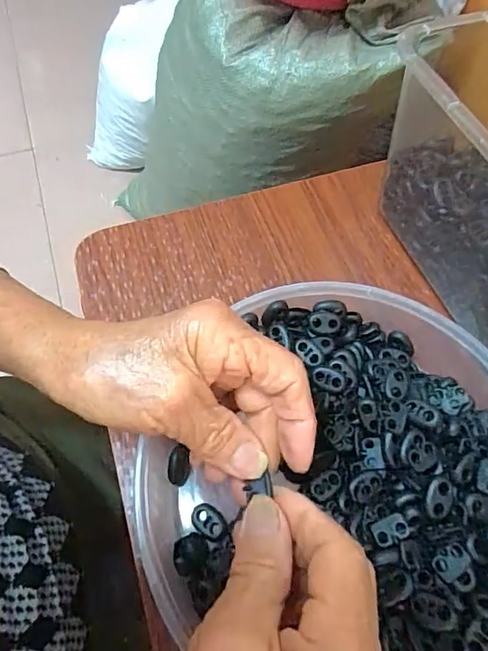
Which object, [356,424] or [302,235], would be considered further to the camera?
[302,235]

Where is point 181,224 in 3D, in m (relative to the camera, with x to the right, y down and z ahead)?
(-0.051, -0.085, 0.384)

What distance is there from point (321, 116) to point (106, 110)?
56.5 cm

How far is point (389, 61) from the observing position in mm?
524

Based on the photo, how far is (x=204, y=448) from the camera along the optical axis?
213 mm

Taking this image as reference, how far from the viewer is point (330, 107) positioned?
552mm

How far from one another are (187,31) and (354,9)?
21.3cm

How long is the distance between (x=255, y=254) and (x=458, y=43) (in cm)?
52.3

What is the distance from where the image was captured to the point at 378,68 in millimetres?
523

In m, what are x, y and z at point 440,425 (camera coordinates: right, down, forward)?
(0.109, 0.053, 0.282)

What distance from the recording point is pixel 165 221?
383mm

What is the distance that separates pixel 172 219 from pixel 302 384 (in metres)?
0.22

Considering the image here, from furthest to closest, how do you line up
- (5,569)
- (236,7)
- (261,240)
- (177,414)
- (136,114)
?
(136,114)
(236,7)
(261,240)
(5,569)
(177,414)

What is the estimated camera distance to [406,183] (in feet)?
1.12

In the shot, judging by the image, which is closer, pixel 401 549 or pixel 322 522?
pixel 322 522

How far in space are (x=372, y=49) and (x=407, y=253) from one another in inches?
12.21

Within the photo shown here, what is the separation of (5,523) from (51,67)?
2.03 metres

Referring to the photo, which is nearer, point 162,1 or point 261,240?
point 261,240

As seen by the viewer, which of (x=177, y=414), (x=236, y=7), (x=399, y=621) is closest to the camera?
(x=177, y=414)

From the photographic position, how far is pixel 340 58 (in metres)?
0.52

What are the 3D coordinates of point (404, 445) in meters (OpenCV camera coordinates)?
(0.086, 0.063, 0.275)

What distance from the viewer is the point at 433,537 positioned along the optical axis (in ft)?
0.84

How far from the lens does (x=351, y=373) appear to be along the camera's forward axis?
305 millimetres
